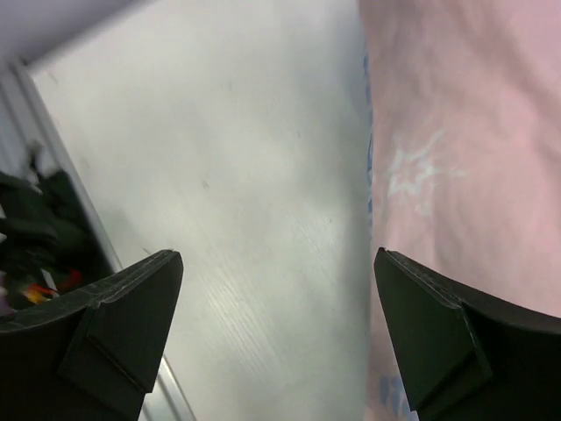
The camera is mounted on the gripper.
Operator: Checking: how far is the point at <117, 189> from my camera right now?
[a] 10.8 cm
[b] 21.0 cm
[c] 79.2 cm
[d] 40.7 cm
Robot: d
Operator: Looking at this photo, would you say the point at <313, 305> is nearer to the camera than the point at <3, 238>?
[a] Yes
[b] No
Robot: b
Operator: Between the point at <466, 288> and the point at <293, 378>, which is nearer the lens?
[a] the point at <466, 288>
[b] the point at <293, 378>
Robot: a
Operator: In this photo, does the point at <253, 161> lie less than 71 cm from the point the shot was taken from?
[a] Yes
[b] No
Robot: a
